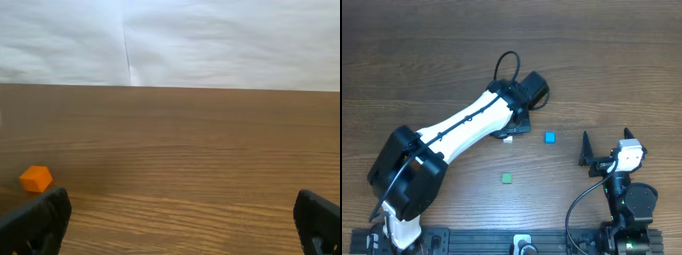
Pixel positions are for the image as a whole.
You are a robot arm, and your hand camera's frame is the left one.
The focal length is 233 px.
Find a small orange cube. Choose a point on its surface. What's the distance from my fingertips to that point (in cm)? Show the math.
Where the fingertips would meet: pixel (181, 200), depth ~ 9.9 cm
Small orange cube: pixel (35, 179), depth ~ 32.0 cm
Forward = object depth - fingertip depth = 32.0 - 9.9 = 22.1 cm
Right of the fingertips ~ -20.2 cm
Down from the fingertips ~ 3.9 cm
Total distance = sqrt(forward**2 + right**2 + down**2) = sqrt(22.1**2 + (-20.2)**2 + 3.9**2) = 30.2 cm
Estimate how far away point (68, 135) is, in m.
0.46
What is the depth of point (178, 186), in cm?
33.4
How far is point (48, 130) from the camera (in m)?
0.47
